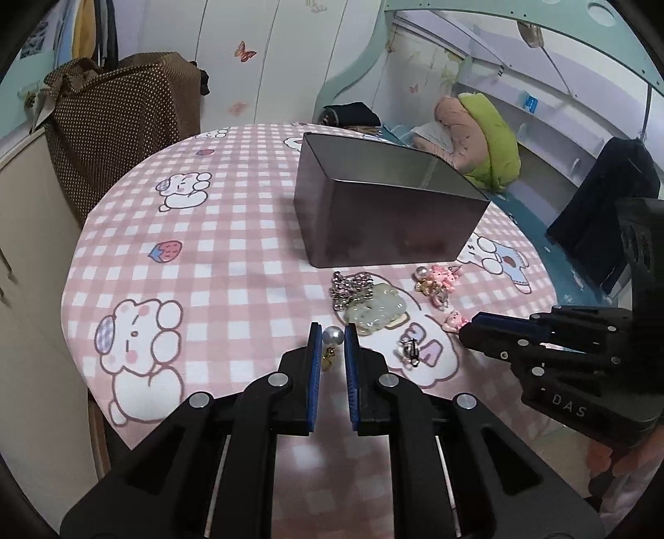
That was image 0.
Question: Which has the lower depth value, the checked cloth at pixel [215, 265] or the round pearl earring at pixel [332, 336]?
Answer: the round pearl earring

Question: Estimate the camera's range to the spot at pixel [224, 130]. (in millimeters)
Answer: about 367 millimetres

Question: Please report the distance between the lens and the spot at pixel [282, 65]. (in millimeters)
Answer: about 1106 millimetres

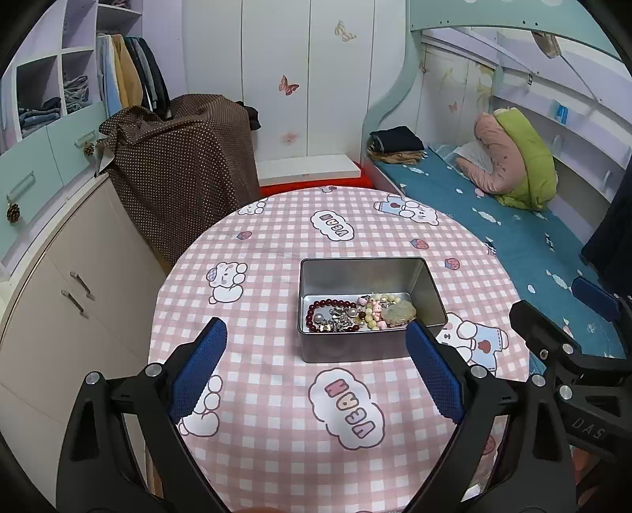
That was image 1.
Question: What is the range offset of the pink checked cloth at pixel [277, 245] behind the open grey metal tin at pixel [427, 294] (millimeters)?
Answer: about 136 millimetres

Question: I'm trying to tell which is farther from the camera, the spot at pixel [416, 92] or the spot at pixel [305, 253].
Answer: the spot at pixel [416, 92]

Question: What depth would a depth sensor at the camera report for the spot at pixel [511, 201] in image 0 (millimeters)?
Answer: about 1334 millimetres

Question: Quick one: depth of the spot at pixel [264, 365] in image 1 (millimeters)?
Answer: about 243 millimetres

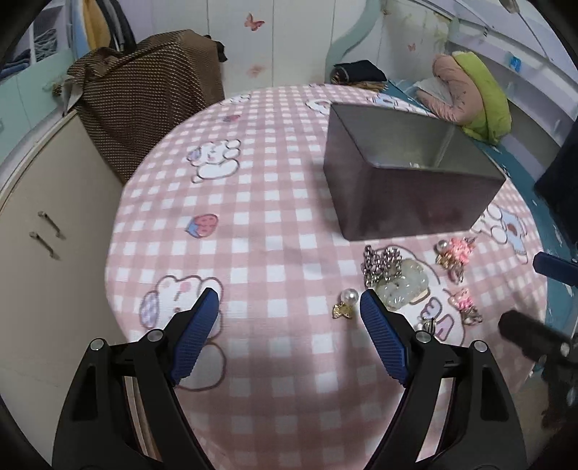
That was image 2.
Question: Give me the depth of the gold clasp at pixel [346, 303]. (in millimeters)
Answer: about 131 millimetres

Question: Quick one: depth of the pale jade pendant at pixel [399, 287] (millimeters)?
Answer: about 130 millimetres

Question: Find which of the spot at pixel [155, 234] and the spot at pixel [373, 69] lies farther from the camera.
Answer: the spot at pixel [373, 69]

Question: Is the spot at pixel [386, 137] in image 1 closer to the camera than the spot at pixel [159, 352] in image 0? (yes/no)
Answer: no

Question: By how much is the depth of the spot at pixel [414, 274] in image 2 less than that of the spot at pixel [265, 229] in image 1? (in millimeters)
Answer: 289 millimetres

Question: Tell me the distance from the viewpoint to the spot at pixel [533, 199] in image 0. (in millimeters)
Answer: about 1302 millimetres

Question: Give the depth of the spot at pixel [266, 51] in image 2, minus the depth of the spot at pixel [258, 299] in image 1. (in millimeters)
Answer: 754 millimetres

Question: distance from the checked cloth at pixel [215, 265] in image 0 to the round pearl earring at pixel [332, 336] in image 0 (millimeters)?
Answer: about 94 millimetres

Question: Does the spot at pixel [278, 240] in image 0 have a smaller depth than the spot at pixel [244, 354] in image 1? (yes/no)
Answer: yes

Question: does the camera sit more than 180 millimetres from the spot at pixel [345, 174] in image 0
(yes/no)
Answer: yes

